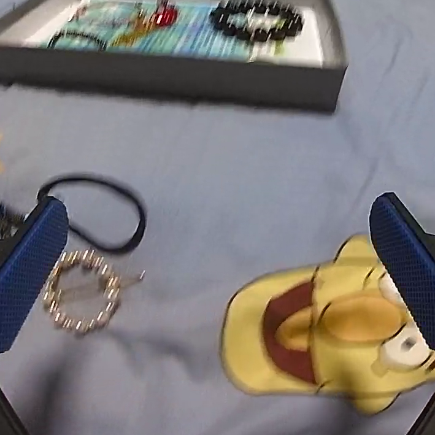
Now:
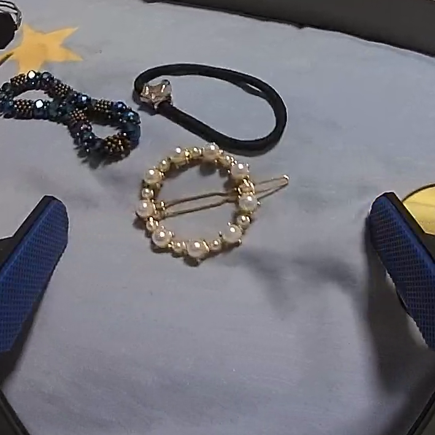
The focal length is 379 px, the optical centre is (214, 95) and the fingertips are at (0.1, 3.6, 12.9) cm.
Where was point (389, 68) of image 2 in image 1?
[265, 152]
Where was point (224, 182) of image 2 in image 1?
[98, 278]
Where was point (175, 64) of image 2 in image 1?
[70, 175]
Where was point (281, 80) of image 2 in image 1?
[157, 183]
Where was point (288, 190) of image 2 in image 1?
[144, 283]
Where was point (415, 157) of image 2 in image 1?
[263, 248]
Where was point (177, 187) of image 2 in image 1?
[68, 280]
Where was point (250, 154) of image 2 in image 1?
[117, 255]
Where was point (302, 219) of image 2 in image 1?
[152, 308]
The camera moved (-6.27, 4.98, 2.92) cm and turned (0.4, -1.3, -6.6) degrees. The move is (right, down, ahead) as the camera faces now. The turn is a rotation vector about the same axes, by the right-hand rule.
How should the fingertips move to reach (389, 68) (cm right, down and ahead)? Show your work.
Match in image 1: (265, 152)
Lens distortion: too large to triangulate
Estimated depth ≈ 18.7 cm
Right of the camera ≈ 9.3 cm
Down from the camera ≈ -1.5 cm
Offset = (right, down, depth) - fingertips = (9.3, -1.5, 18.7) - (0.1, 3.6, 12.9) = (9.2, -5.1, 5.8) cm
Between the fingers? no
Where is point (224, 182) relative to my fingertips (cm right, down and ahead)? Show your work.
Match in image 1: (98, 278)
Lens distortion: too large to triangulate
Estimated depth ≈ 12.8 cm
Right of the camera = (x - centre x) * depth / focal length = (224 - 214) * 12.8 / 379 = 0.3 cm
Down from the camera = (y - centre y) * depth / focal length = (182 - 95) * 12.8 / 379 = 2.9 cm
Offset = (right, down, depth) - fingertips = (0.3, 2.9, 12.8) - (0.1, 3.6, 12.9) = (0.2, -0.7, -0.1) cm
Between the fingers? yes
